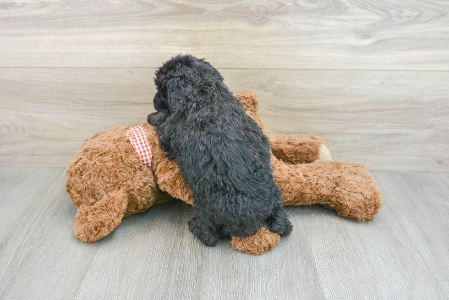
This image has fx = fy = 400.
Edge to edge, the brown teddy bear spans 22.8 centimeters.
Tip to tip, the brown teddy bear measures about 46.0 centimeters.
